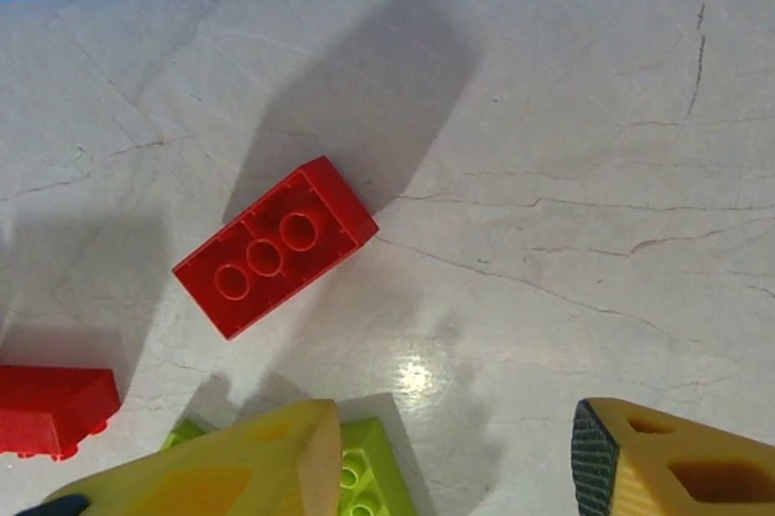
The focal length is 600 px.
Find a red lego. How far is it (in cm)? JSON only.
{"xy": [277, 245], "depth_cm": 19.5}
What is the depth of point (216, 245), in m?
0.201
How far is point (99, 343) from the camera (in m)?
0.248
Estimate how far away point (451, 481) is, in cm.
23.1
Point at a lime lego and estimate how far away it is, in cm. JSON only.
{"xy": [372, 509], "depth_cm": 21.7}
